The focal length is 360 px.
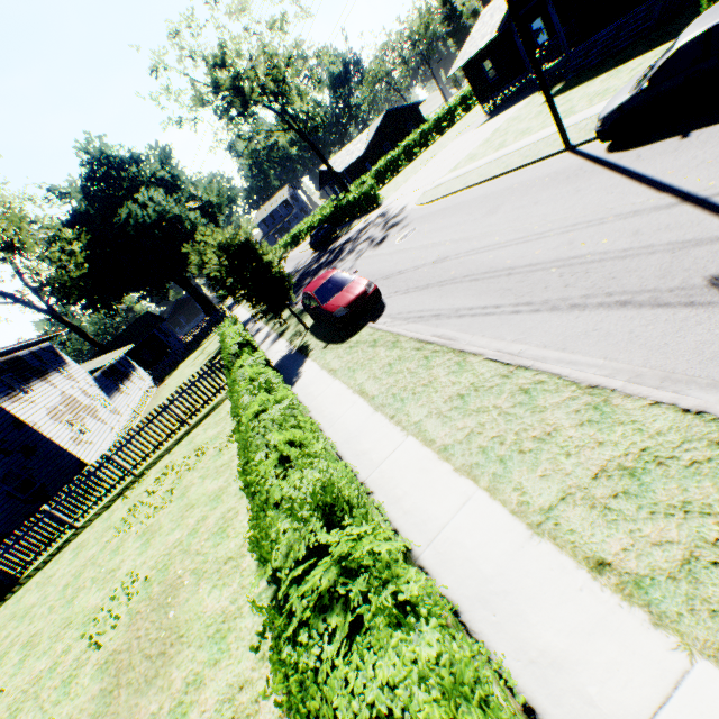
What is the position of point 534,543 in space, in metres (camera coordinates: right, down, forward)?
(1.77, 1.86, 3.64)

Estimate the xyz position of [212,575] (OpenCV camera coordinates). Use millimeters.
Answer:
(-2791, 4117, 6844)

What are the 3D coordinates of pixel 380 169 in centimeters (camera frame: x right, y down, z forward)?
(256, -2349, 4434)

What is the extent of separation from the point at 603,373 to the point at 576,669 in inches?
131

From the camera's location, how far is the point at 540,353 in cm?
575

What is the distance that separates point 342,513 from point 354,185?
46.2 m

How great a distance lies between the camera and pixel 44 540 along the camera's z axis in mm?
15289

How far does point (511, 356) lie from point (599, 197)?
17.4 feet

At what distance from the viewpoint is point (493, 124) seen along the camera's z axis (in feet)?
85.5

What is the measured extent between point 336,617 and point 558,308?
231 inches

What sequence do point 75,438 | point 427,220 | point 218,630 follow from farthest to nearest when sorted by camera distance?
point 75,438
point 427,220
point 218,630

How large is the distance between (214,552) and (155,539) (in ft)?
11.3

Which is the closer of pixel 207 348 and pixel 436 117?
pixel 207 348

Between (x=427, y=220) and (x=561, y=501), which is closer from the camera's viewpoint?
(x=561, y=501)

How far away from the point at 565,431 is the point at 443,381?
253cm

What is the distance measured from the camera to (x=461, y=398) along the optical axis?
19.6 ft

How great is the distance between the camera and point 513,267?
8.34 metres

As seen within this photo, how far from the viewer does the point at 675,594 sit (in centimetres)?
275

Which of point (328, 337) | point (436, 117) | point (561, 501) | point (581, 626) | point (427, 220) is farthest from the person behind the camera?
point (436, 117)

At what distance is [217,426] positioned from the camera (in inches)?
543

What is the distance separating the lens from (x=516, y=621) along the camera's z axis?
325cm

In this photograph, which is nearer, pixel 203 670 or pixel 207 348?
pixel 203 670

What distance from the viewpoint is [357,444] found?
271 inches
